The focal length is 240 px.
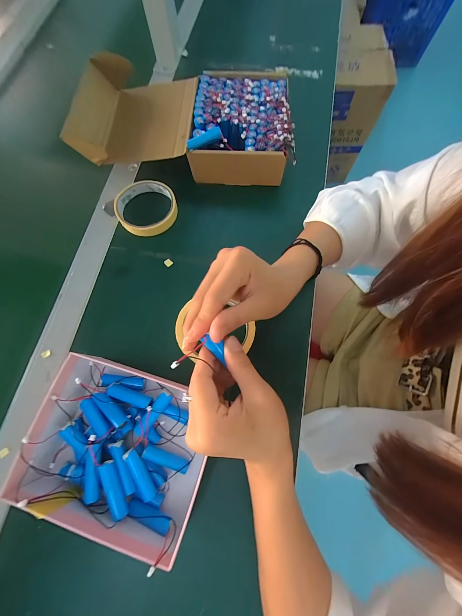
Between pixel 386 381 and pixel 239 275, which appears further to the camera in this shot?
pixel 386 381

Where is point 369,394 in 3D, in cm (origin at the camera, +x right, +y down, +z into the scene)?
(20.4, 12.7, 35.2)

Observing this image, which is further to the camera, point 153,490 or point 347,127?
point 347,127

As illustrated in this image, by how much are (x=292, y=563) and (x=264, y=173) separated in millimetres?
425

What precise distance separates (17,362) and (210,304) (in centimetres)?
42.2

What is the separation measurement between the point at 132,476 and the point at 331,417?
0.987 feet

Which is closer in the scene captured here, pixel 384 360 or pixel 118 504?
pixel 118 504

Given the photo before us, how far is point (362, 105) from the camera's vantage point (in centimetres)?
91.3

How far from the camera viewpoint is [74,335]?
30.9 centimetres

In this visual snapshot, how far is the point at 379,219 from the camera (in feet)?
0.988

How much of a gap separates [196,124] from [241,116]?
0.065 meters

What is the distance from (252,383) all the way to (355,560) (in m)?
0.675

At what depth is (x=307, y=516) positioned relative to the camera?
60.2cm

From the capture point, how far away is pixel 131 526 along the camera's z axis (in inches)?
8.92

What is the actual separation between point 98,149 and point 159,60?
0.961 feet

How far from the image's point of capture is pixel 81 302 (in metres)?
0.317

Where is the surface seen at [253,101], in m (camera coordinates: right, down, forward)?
(0.033, -0.300, 0.350)

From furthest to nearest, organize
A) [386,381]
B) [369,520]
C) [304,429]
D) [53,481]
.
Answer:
[369,520]
[304,429]
[386,381]
[53,481]

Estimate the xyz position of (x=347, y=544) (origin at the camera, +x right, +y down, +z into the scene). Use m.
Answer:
(0.272, 0.551, 0.561)

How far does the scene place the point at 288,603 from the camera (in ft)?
0.608

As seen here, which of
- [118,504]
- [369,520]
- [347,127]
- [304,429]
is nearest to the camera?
[118,504]

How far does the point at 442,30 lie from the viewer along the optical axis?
54.45 inches

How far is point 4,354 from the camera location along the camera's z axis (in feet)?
1.317
